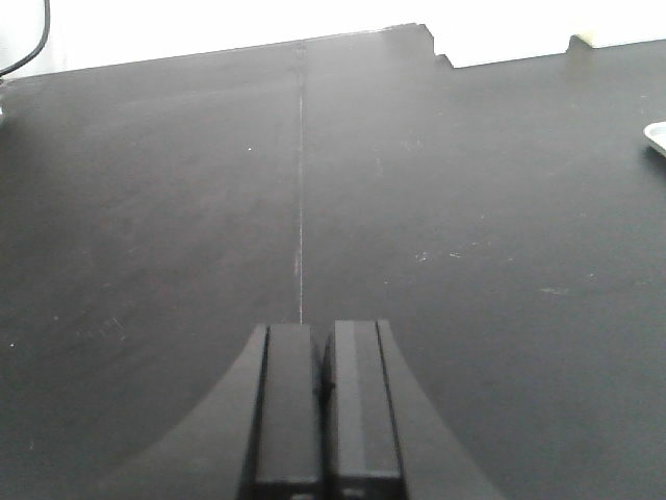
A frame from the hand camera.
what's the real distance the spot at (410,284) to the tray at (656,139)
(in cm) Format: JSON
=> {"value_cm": 24.4}
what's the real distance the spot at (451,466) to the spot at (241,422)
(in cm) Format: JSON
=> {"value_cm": 3.1}
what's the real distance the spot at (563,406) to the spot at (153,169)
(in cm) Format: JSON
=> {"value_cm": 39.7}
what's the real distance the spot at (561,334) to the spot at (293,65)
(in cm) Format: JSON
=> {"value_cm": 51.7}
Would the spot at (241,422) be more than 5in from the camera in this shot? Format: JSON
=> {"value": false}
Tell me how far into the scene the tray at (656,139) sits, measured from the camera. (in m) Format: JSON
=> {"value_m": 0.402}
